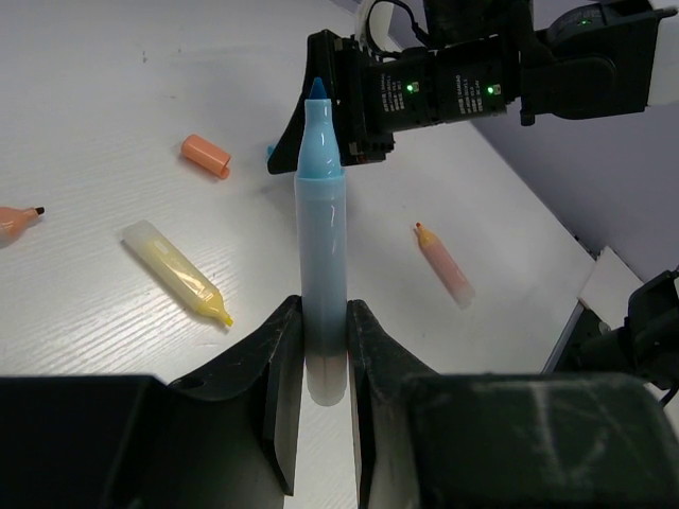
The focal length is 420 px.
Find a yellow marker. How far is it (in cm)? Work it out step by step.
Pixel: (163, 259)
Edge pixels: (131, 226), (230, 325)
Apparent span = √((230 - 131)² + (325 - 226)²) = 140 px
Actual span ≈ 10.3 cm
Depth = focal length × actual span / apparent span = 420 × 10.3 / 140 = 30.9 cm
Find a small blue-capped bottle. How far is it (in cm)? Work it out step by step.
Pixel: (319, 179)
Edge pixels: (298, 242), (345, 241)
Apparent span = √((345 - 298)² + (242 - 241)²) = 47 px
Actual span ≈ 1.3 cm
Depth = focal length × actual span / apparent span = 420 × 1.3 / 47 = 11.6 cm
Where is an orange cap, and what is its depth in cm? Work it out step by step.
Pixel: (206, 154)
Edge pixels: (184, 141), (227, 167)
Apparent span = √((227 - 184)² + (167 - 141)²) = 50 px
Actual span ≈ 4.2 cm
Depth = focal length × actual span / apparent span = 420 × 4.2 / 50 = 35.3 cm
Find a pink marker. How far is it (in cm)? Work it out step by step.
Pixel: (435, 251)
Edge pixels: (416, 223), (470, 304)
Apparent span = √((470 - 416)² + (304 - 223)²) = 97 px
Actual span ≈ 10.6 cm
Depth = focal length × actual span / apparent span = 420 × 10.6 / 97 = 45.9 cm
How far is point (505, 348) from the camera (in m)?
0.45
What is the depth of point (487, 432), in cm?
3.2
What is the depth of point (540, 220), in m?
0.64
